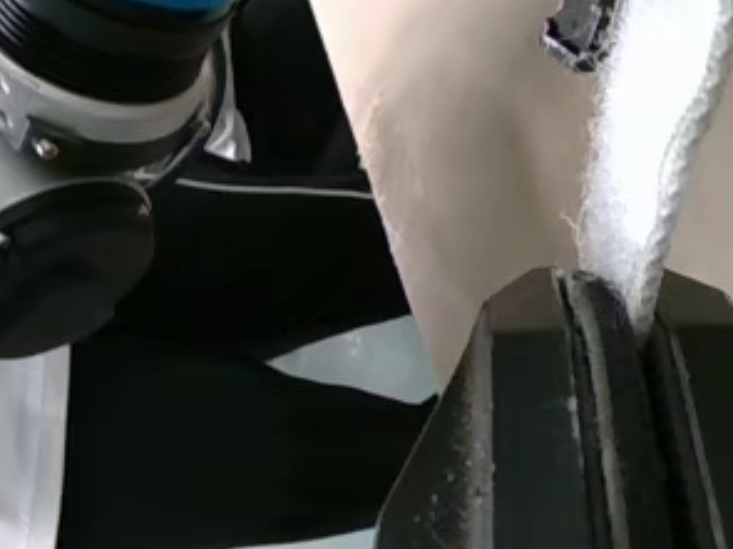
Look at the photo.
- pixel (88, 485) camera depth: 31.1 in
- depth reading for pixel (40, 478): 30.3 in
- depth at pixel (644, 448): 2.5 in
- camera range to pixel (711, 321): 2.8 in
- which farther pixel (36, 170) vs pixel (590, 339): Pixel (36, 170)
- pixel (408, 108) depth: 12.3 in
